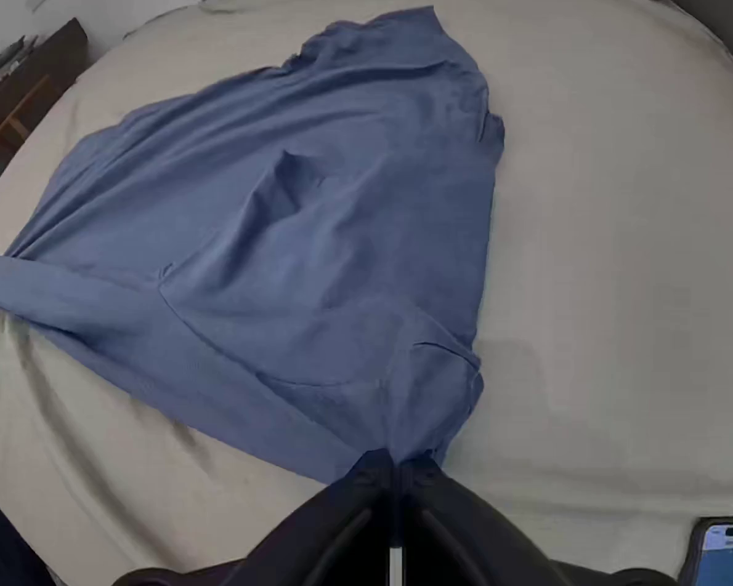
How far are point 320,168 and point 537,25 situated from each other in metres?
0.429

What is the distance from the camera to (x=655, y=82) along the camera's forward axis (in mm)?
298

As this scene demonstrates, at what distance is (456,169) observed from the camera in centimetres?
26.6

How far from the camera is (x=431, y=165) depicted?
0.873 ft

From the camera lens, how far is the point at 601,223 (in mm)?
228

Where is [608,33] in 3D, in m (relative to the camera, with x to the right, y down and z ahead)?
(0.368, -0.422, 0.364)

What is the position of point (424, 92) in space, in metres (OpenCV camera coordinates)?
(0.054, -0.198, 0.306)

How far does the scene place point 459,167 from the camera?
26.6cm

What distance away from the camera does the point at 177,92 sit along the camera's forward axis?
1.513 ft

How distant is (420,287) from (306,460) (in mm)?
130

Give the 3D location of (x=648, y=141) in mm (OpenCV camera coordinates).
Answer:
(277, -158, 254)

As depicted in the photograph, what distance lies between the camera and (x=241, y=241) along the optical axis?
257 mm

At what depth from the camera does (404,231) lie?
0.795 ft

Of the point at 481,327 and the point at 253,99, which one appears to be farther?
the point at 253,99

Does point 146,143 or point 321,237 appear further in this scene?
point 146,143

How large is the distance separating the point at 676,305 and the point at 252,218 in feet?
1.090

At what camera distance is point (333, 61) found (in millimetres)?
353

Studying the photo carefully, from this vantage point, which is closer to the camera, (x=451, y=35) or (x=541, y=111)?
(x=541, y=111)

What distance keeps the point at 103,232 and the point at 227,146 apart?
17.1cm

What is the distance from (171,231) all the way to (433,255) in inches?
9.35

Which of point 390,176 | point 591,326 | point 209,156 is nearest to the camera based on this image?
point 591,326

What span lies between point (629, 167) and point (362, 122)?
248mm

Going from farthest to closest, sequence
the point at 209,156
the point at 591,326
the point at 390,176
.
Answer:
the point at 209,156 → the point at 390,176 → the point at 591,326
